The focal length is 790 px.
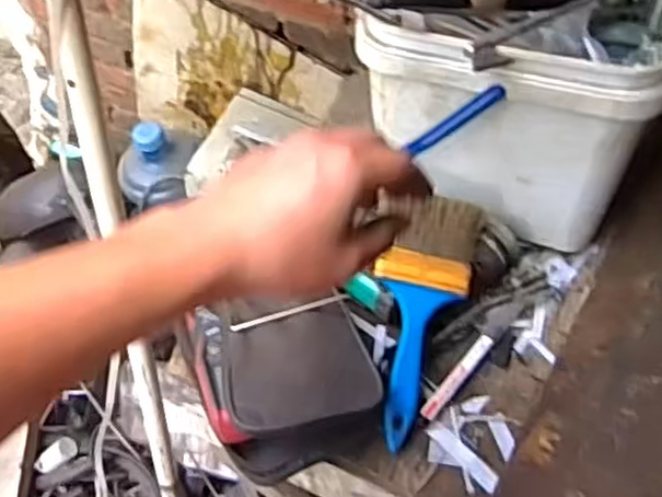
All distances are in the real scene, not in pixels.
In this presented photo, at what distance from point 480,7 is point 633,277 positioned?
0.800 feet

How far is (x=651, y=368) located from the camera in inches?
23.11

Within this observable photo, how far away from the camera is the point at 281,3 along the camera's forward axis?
3.521 ft

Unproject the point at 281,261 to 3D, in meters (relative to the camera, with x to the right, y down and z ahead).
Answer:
(-0.023, 0.006, 0.365)

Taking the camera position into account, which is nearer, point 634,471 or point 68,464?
point 634,471

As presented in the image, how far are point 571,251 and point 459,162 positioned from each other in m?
0.12

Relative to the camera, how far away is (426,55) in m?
0.53

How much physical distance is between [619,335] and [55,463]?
0.95 meters

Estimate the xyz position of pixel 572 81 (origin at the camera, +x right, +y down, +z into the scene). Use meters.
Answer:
(0.157, -0.108, 0.515)

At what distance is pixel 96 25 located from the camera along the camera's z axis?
1.28 m

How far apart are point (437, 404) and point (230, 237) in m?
0.29

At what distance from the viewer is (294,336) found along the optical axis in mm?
570

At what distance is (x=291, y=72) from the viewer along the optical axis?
1.15 metres

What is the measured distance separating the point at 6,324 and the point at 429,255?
0.36 m

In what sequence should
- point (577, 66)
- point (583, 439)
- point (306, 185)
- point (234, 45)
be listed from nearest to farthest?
point (306, 185)
point (577, 66)
point (583, 439)
point (234, 45)

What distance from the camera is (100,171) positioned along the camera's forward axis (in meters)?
0.79

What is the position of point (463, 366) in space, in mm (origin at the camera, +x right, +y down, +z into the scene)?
(101, 89, 601)

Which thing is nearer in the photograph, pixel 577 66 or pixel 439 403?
pixel 577 66

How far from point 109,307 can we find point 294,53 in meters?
0.85

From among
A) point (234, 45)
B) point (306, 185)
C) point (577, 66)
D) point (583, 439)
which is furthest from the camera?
point (234, 45)

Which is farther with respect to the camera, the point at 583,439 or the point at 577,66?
the point at 583,439

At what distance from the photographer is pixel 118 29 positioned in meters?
1.27

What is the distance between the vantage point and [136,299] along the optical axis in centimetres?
33.2
